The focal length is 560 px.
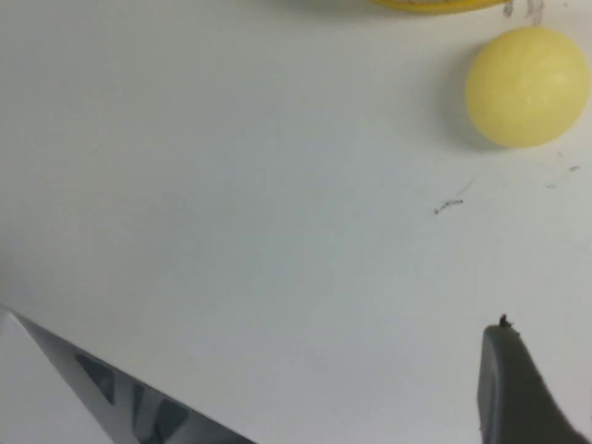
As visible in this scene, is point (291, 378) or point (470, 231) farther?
point (291, 378)

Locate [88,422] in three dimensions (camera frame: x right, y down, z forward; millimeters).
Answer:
(-164, 160, 457)

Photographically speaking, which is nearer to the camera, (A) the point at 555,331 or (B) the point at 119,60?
(A) the point at 555,331

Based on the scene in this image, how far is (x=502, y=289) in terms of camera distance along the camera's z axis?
0.911 feet

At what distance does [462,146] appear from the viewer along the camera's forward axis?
0.936 ft

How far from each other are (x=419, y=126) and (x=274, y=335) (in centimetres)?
15.0

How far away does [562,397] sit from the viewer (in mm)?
267

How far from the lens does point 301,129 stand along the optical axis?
1.076 ft

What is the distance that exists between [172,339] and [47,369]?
0.512ft

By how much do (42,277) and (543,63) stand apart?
0.368 m

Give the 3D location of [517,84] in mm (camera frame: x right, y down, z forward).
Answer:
(95, -60, 237)

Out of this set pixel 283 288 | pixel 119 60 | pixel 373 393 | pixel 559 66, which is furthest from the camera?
pixel 119 60

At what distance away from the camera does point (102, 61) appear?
398 millimetres

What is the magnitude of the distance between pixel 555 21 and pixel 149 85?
249 millimetres

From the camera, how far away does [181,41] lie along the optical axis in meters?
0.367

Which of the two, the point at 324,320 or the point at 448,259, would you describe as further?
the point at 324,320

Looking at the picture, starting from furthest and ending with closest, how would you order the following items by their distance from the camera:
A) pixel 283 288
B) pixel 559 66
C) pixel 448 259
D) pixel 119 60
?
pixel 119 60, pixel 283 288, pixel 448 259, pixel 559 66

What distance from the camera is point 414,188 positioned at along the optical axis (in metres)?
0.298

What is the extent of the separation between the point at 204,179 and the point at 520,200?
0.628ft

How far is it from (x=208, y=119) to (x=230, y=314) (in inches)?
4.86

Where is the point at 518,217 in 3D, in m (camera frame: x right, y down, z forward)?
(0.111, -0.002, 0.273)

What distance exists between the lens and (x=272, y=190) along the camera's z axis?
338 millimetres

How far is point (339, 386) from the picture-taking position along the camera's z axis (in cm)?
32.2
